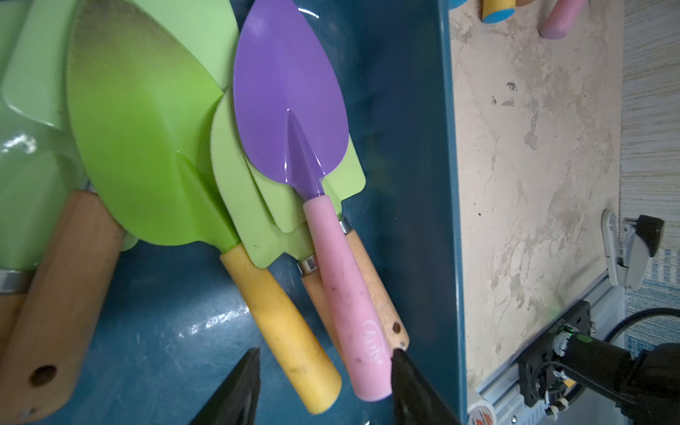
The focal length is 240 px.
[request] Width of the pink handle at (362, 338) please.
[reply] Somewhere near 2.3 cm.
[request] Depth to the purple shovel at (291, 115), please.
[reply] 13.4 cm or so.
